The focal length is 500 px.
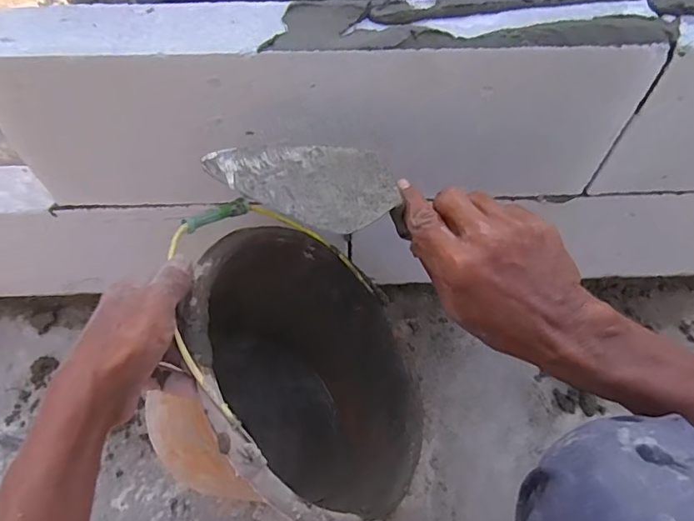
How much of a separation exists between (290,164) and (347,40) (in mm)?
117

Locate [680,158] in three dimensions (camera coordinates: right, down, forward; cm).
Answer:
(34.9, -10.7, 53.0)

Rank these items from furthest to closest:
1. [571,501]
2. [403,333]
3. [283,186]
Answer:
[403,333] > [283,186] > [571,501]

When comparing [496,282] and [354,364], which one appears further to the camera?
[354,364]

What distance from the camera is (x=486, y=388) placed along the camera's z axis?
69.3cm

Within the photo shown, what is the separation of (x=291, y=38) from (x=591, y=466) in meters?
0.37

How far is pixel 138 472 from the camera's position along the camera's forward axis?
24.92 inches

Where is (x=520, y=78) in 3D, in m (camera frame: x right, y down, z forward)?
(0.152, -0.160, 0.441)

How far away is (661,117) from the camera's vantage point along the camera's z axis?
0.48m

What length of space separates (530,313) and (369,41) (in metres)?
0.25

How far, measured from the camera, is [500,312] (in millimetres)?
337

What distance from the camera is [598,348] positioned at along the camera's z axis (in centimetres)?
32.7

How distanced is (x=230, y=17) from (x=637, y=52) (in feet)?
1.14

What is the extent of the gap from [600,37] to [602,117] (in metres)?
0.10

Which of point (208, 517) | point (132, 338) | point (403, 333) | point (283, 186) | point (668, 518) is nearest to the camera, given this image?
point (668, 518)

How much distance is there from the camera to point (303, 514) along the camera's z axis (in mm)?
404

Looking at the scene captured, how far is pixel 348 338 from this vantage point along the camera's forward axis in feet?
1.96

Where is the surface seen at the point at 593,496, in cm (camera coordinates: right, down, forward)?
(11.5, 11.0, 23.7)

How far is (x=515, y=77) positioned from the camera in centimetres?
43.9

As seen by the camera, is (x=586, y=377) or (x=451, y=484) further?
(x=451, y=484)

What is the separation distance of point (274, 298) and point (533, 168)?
13.13 inches

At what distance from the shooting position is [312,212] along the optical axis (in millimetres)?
368

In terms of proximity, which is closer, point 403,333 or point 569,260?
point 569,260
